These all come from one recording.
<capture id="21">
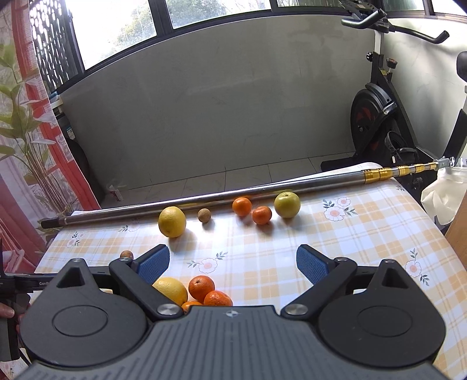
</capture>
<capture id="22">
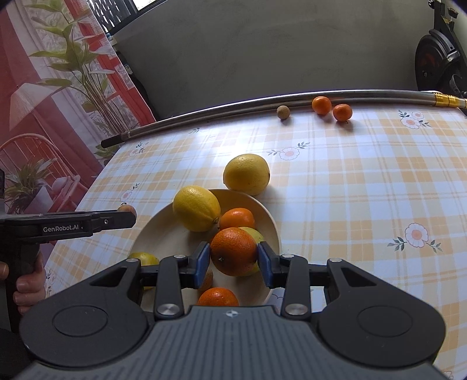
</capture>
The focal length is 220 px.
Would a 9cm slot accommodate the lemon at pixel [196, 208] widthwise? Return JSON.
{"value": true}
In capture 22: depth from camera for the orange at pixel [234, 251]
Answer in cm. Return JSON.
{"value_cm": 13.2}
